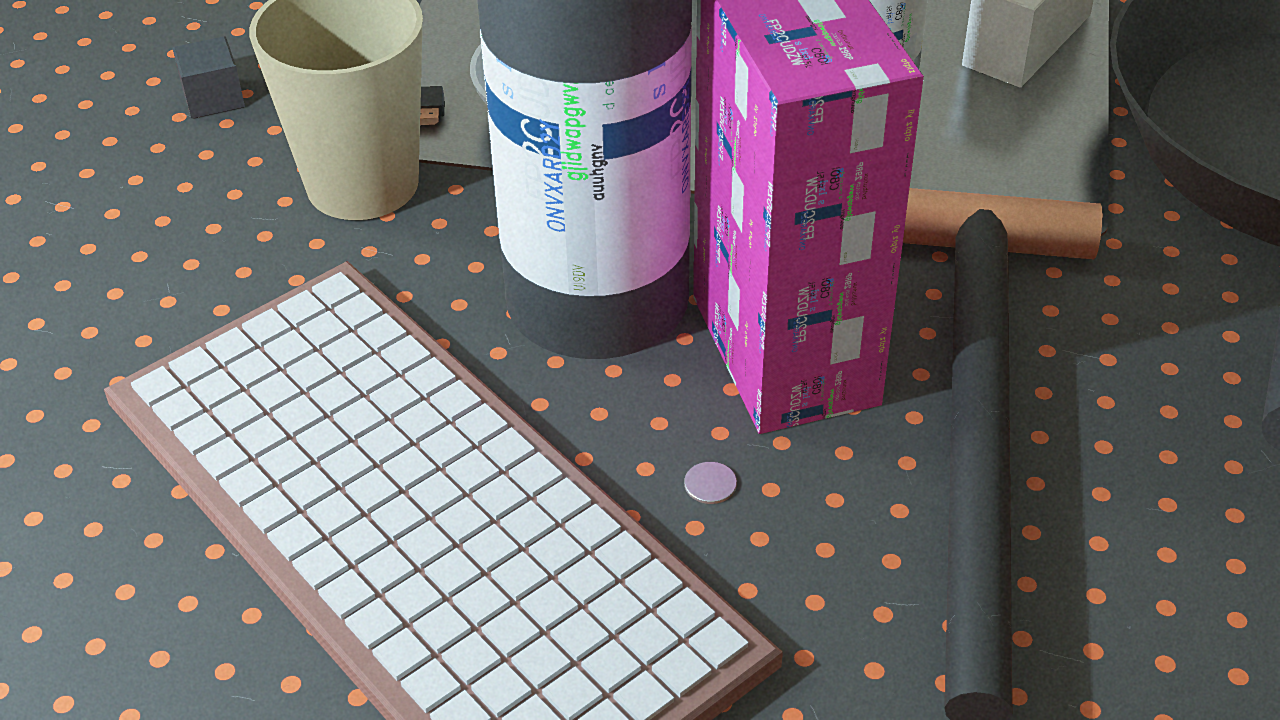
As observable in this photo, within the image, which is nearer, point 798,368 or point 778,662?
point 778,662

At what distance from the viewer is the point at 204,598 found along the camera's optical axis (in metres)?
0.691

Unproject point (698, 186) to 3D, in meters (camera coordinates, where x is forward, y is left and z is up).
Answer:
(0.758, -0.026, 0.077)

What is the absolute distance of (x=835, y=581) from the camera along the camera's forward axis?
69.3cm

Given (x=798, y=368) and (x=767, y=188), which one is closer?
(x=767, y=188)

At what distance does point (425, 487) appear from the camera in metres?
0.709

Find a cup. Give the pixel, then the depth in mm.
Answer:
[350,108], 794 mm

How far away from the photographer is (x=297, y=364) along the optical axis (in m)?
0.761

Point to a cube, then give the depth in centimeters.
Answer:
(208, 77), 90.4 centimeters

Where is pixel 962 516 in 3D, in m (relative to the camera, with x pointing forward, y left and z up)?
(0.684, -0.130, -0.063)

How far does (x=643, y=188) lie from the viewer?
0.721 m

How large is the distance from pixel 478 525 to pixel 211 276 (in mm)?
224

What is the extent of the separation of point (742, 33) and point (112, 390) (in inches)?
12.74

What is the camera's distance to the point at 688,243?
784 millimetres

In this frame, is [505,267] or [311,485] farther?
[505,267]

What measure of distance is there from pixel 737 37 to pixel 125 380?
31.7 cm

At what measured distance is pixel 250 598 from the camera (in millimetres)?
690

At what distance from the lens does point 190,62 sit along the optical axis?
90.6 cm

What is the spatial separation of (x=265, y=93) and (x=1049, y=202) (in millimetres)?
426
